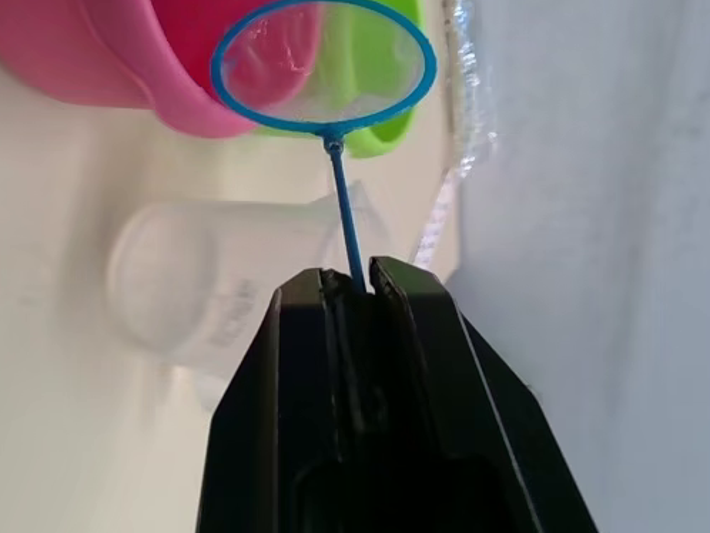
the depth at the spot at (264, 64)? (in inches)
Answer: 7.2 in
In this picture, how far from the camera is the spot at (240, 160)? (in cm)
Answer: 33.3 cm
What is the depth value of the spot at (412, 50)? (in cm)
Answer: 19.4 cm
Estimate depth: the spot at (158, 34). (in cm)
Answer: 15.7 cm
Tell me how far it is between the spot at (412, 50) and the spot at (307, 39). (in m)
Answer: 0.037 m
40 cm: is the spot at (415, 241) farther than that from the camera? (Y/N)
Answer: Y
